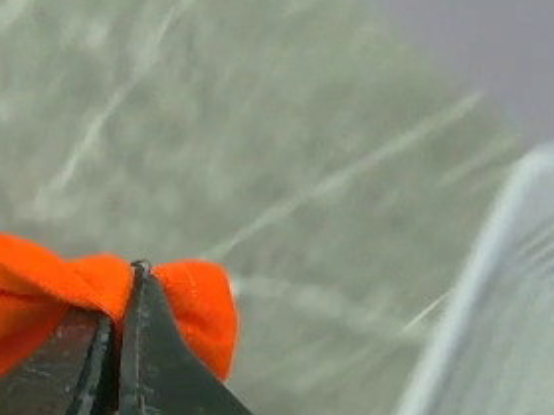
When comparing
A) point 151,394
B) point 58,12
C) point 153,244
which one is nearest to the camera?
point 151,394

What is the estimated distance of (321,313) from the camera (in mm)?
556

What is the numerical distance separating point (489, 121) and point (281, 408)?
0.297 meters

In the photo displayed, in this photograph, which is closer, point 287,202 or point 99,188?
point 99,188

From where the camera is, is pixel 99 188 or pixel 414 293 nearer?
pixel 99 188

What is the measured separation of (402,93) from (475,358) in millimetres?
214

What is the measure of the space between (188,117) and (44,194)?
0.409 feet

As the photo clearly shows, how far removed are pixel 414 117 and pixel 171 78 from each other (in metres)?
0.197

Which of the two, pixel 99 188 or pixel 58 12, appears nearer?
pixel 99 188

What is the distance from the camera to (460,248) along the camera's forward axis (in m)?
0.610

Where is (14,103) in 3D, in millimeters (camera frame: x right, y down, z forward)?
(-189, -75, 540)

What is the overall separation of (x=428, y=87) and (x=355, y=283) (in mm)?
186

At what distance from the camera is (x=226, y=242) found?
1.814ft

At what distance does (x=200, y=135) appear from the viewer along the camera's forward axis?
577mm

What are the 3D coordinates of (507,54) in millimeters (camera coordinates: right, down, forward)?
(174, -118, 627)

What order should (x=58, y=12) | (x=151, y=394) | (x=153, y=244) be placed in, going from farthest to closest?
(x=58, y=12)
(x=153, y=244)
(x=151, y=394)

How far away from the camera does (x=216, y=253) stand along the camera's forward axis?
547 millimetres

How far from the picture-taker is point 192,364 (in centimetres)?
9.8

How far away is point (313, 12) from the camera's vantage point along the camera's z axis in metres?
0.651

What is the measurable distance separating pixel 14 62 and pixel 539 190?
1.227 feet

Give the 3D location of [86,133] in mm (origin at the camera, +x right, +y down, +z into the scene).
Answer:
(-138, -54, 549)

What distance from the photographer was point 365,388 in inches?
21.50

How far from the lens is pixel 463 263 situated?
60.5 centimetres
